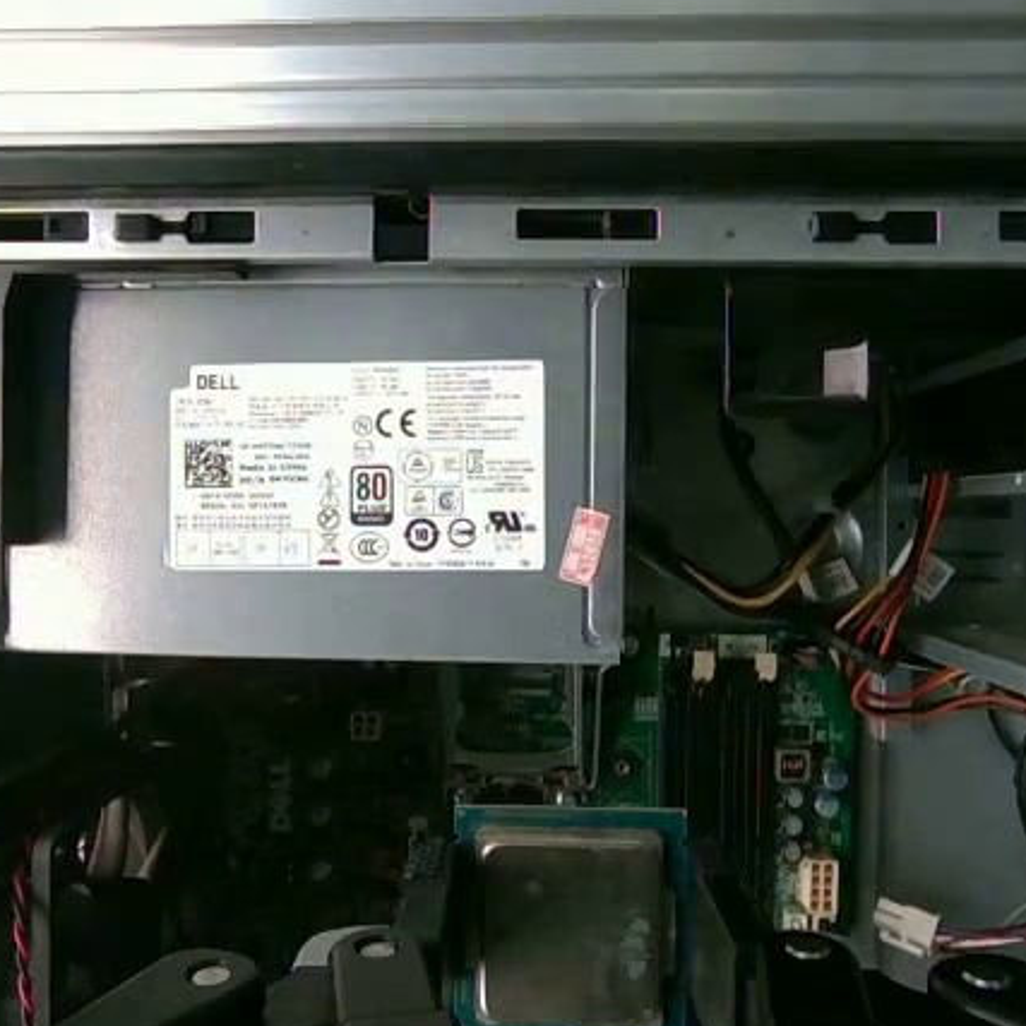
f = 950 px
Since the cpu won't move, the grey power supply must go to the right in the image to meet it.
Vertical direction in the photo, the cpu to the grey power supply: up.
